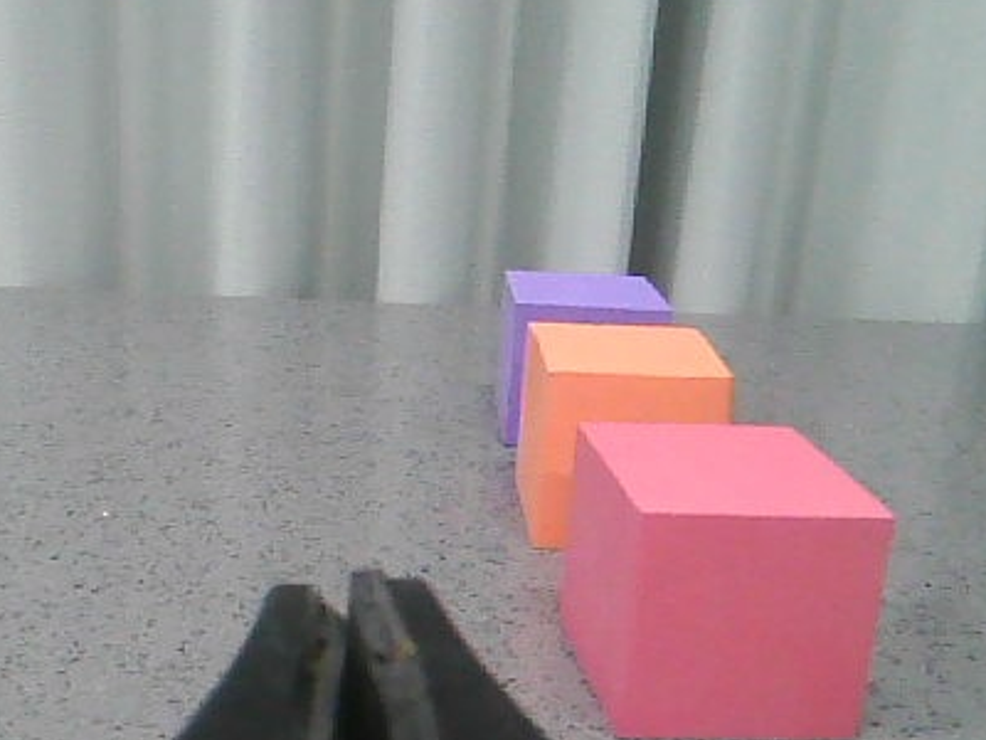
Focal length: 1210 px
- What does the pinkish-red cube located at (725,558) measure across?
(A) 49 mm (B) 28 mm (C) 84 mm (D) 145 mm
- C
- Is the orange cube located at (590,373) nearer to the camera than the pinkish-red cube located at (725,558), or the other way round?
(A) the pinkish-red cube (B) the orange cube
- A
